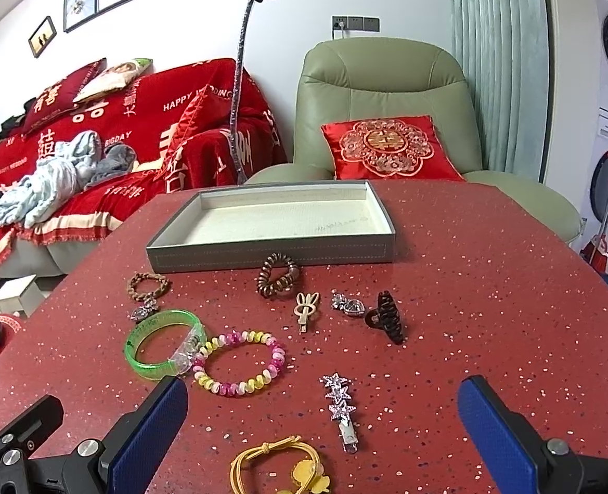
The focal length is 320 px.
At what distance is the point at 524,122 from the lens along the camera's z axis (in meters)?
0.927

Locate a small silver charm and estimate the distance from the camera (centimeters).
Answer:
(143, 311), 29.1 centimeters

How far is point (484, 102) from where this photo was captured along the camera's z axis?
3.817 ft

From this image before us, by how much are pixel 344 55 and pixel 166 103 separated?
3.050 feet

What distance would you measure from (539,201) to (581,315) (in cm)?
61.4

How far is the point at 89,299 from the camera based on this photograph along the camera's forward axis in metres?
0.332

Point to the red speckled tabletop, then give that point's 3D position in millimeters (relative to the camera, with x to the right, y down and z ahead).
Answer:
[512,297], at (216, 47, 278)

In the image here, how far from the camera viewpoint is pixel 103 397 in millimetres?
202

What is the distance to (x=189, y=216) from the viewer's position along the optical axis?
487 mm

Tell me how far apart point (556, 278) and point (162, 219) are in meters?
0.620

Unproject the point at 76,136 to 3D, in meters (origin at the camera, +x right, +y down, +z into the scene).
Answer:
(-1.337, -0.697, 1.457)

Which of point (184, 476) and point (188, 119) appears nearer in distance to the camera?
point (184, 476)

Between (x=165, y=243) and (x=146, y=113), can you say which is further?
(x=146, y=113)

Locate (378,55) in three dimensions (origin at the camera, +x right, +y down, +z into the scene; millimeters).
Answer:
(298, -824, 1162)

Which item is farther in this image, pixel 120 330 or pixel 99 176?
pixel 99 176

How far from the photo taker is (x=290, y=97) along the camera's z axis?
1660 mm

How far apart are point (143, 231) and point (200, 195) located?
0.117 meters

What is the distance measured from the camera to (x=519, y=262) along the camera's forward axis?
33.7 cm

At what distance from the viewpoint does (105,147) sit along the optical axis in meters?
1.506
